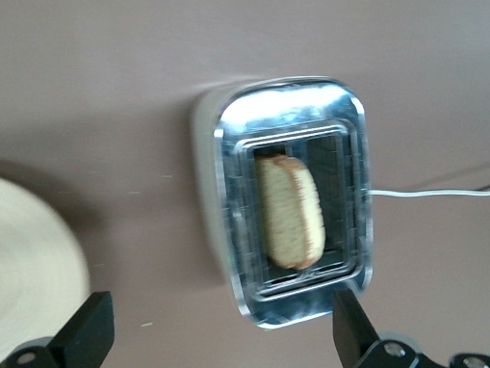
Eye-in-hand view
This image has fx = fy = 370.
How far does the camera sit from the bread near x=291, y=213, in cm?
33.4 cm
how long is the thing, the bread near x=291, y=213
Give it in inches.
4.1 in
